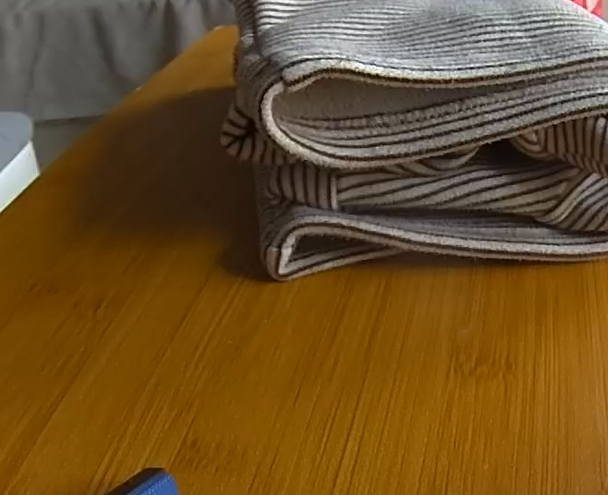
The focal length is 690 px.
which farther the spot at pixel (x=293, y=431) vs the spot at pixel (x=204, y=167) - the spot at pixel (x=204, y=167)
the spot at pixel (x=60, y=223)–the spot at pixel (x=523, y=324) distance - 18 cm
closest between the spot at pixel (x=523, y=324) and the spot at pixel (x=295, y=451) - the spot at pixel (x=295, y=451)
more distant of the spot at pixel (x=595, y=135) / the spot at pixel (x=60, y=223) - the spot at pixel (x=60, y=223)
